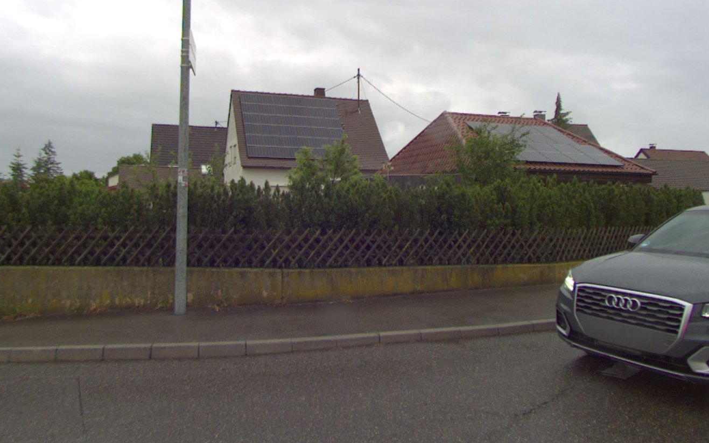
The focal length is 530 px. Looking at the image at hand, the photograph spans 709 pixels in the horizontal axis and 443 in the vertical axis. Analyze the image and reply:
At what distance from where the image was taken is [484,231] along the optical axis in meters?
9.34

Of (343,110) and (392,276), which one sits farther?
(343,110)

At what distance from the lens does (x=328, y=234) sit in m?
8.09

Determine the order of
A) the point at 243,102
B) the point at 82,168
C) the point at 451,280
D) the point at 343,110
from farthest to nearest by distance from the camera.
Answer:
the point at 82,168
the point at 343,110
the point at 243,102
the point at 451,280

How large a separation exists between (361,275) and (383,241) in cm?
63

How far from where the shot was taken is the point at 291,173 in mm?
12648

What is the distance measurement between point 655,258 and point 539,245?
480 centimetres

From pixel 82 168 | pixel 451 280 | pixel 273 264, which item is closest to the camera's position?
pixel 273 264

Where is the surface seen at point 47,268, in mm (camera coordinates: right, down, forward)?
(-4438, 672, 7329)

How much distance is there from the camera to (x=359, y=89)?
35187mm

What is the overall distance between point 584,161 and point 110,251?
17.6 metres

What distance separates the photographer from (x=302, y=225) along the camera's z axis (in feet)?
26.8

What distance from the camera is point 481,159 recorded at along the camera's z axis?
14521 millimetres

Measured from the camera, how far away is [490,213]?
31.4ft

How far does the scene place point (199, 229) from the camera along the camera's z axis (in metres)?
8.00

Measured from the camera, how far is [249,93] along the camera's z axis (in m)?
32.8

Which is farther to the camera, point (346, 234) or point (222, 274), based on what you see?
point (346, 234)

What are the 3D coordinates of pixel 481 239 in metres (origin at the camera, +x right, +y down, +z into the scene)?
(2.08, 0.28, 9.26)

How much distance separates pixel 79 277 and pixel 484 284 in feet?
20.8

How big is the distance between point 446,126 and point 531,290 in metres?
13.7

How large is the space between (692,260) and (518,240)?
15.6 ft

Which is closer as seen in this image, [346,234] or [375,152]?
[346,234]

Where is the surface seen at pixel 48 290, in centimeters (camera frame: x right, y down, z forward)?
(-443, 98, 733)
